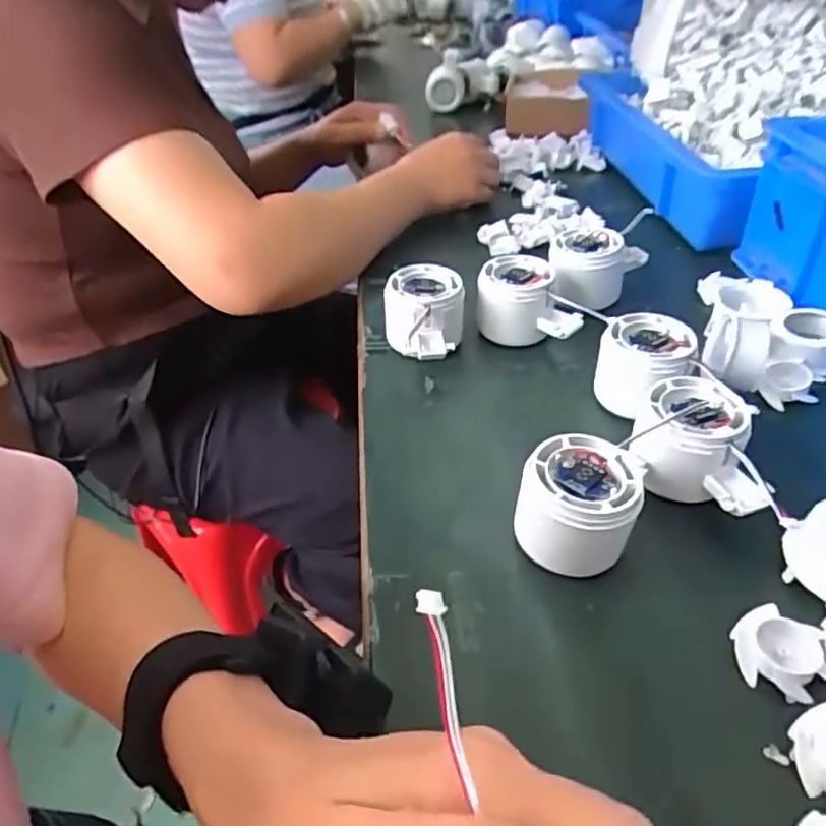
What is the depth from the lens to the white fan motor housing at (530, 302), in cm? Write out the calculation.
Edge pixels: (476, 317), (583, 317)
Real span parallel to the image plane: about 8.3 cm
Apparent span = 583 - 476 = 107 px
Focal length: about 640 px
Distance from the camera = focal length * real span / apparent span = 640 * 8.3 / 107 = 49.6 cm
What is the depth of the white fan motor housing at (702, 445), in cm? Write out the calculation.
Edge pixels: (690, 375), (690, 504)
Real span parallel to the image plane: about 7.4 cm
Apparent span = 504 - 375 = 129 px
Distance from the camera = focal length * real span / apparent span = 640 * 7.4 / 129 = 36.7 cm
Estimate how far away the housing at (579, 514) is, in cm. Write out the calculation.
Edge pixels: (579, 433), (579, 577)
Real span parallel to the image plane: about 7.6 cm
Apparent span = 577 - 433 = 144 px
Distance from the camera = focal length * real span / apparent span = 640 * 7.6 / 144 = 33.8 cm
